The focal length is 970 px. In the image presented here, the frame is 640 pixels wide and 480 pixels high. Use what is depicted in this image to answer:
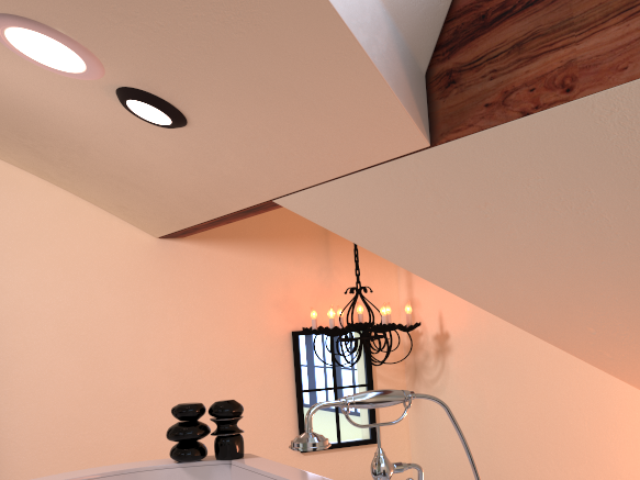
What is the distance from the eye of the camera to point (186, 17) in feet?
7.74

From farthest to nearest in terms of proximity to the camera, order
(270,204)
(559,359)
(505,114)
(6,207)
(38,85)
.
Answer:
1. (6,207)
2. (559,359)
3. (270,204)
4. (38,85)
5. (505,114)

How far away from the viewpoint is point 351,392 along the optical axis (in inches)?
204

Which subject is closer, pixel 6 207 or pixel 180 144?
pixel 180 144

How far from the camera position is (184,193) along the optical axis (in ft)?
12.6

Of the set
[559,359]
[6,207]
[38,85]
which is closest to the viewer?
[38,85]

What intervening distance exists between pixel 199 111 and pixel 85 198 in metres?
1.89

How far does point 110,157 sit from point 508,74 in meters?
2.03

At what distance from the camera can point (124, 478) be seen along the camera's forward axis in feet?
10.7

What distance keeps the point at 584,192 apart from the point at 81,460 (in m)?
3.17

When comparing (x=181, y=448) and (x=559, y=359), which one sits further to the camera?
(x=559, y=359)

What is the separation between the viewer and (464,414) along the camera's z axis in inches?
189

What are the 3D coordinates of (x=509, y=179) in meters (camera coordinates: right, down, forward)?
(0.45, -0.14, 2.32)

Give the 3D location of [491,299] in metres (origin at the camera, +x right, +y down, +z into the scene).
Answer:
(0.49, 0.17, 2.79)

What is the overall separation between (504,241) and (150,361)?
2.64m

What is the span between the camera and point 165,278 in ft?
15.8

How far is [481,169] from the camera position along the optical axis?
238cm

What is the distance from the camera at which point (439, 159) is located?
97.8 inches

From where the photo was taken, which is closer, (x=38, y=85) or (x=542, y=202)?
(x=542, y=202)

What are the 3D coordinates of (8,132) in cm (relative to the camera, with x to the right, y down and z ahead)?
(-128, -44, 401)

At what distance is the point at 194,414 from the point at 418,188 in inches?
48.4

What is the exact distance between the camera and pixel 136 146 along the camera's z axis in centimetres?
352

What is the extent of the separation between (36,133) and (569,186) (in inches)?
94.4
